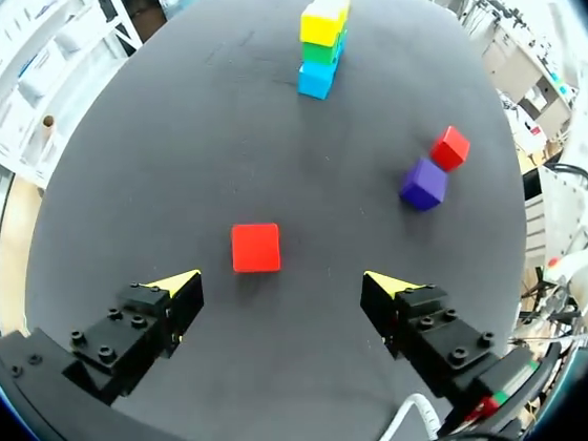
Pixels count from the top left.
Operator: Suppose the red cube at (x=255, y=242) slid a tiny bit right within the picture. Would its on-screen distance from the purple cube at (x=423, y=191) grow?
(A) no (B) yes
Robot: (A)
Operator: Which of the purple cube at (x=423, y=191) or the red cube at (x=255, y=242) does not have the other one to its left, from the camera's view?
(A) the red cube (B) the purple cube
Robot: (A)
